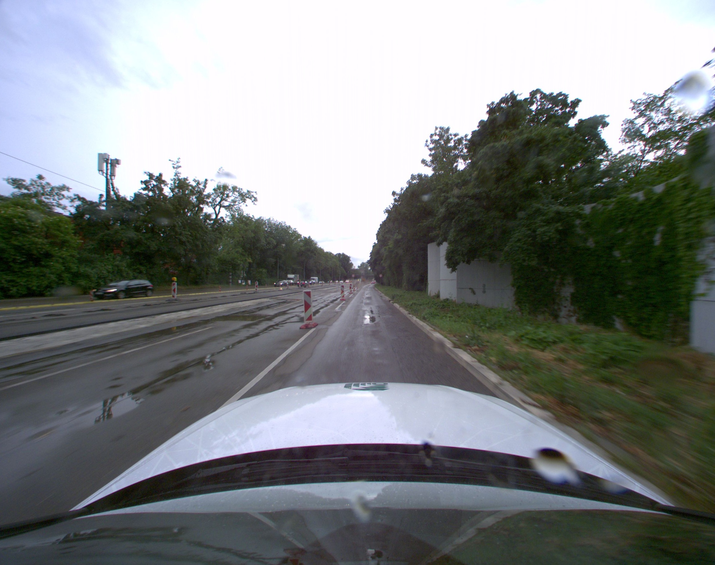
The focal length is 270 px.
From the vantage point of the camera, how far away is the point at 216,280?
45.8 m

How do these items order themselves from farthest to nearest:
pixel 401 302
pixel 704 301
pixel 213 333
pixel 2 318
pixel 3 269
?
pixel 3 269 > pixel 401 302 > pixel 2 318 > pixel 213 333 > pixel 704 301

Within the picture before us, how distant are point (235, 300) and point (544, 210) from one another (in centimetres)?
1929

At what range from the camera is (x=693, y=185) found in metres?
5.03

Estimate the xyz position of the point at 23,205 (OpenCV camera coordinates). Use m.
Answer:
(-25.29, -5.53, 19.98)

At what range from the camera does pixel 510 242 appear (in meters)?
9.25

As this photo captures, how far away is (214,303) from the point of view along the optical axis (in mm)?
17306

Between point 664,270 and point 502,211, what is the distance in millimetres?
4887

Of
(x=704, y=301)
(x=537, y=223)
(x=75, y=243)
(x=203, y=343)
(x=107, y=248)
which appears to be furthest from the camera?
(x=107, y=248)

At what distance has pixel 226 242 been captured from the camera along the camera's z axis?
5764cm

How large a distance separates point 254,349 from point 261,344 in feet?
1.85

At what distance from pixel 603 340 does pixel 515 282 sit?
5.38m

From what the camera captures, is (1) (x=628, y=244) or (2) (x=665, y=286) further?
(1) (x=628, y=244)

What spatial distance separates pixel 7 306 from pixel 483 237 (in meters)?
24.3

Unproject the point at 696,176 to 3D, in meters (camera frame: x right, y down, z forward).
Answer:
(6.25, -1.92, 5.00)

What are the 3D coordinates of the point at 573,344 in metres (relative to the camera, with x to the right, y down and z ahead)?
(4.00, 1.20, 5.09)

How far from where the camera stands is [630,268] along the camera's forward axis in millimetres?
8011

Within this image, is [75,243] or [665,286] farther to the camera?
[75,243]

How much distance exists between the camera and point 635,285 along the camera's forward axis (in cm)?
776

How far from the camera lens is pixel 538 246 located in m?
10.00

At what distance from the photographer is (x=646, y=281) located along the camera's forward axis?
7.52 meters

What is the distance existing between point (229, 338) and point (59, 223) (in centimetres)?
2409

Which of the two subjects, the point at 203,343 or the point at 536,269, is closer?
the point at 203,343
